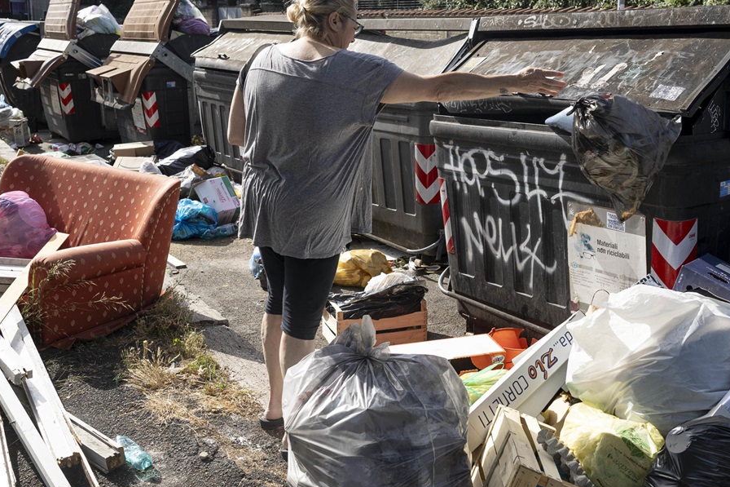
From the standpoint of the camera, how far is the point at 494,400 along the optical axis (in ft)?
9.06

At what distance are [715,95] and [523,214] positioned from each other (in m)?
0.98

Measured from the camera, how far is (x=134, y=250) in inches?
159

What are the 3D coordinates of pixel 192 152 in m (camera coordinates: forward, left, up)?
(7.88, 1.64, 0.88)

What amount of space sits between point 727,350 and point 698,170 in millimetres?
779

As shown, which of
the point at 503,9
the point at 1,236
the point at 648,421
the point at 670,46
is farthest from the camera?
the point at 503,9

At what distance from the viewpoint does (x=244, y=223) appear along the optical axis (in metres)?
2.92

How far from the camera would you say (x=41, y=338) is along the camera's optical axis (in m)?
3.87

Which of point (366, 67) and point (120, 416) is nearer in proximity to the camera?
point (366, 67)

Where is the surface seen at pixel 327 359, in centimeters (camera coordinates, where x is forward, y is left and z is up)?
(247, 11, -34)

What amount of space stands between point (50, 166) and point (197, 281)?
113 cm

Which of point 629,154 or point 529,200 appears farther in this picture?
point 529,200

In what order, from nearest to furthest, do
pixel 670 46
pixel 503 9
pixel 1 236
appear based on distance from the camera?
pixel 670 46, pixel 1 236, pixel 503 9

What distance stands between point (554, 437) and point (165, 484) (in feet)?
4.28

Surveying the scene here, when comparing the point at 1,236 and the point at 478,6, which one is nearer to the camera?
the point at 1,236

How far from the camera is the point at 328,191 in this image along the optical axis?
2.75m

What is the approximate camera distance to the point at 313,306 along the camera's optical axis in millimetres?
2888

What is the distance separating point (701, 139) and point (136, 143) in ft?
23.8

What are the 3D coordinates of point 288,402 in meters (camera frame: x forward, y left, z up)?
(2.49, 0.22, -0.47)

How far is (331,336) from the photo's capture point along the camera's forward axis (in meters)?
3.88

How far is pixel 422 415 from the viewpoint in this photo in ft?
7.58

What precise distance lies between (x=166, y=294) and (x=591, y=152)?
98.3 inches

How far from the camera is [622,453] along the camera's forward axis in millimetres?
2396
